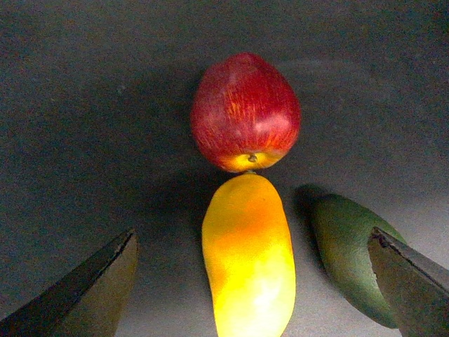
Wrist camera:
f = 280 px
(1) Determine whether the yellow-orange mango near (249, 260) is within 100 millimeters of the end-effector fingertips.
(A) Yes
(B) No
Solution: A
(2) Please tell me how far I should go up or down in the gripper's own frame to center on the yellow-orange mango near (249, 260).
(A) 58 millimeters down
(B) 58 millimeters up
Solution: A
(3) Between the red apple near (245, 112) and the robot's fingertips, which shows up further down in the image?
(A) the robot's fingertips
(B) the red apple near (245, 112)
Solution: A
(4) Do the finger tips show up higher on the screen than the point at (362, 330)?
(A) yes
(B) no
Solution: A
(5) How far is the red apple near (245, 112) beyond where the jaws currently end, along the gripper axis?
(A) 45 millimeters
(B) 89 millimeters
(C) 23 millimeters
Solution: B
